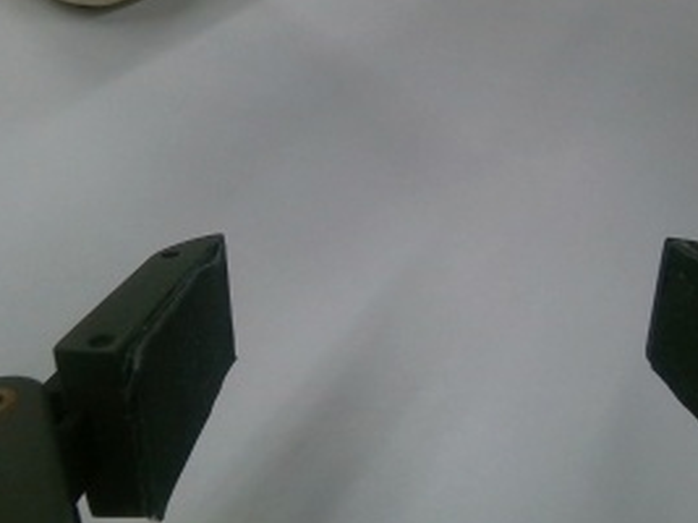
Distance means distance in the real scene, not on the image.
Find the distance between the spot at pixel (401, 485) and the spot at pixel (118, 173). Tell me briefly.
Roughly 0.131 m in a straight line.
does the spot at pixel (118, 173) exceed 0.43 m in distance from the camera
no
Does the spot at pixel (296, 396) fall at a range of less than 0.1 m from the camera?
no
I'd like the distance from the camera to the spot at pixel (401, 485). Answer in a sentence.
I'd estimate 0.145 m.
If you measured straight from the spot at pixel (565, 273) to the spot at pixel (213, 207) with a ruler, what would you get? Tell me briefly.
About 0.119 m apart.
Is the spot at pixel (16, 56) less than 0.3 m away from where the picture was taken?
yes
Find the distance between the spot at pixel (565, 273) and the camera. Tell me briefly.
0.188 m, roughly.
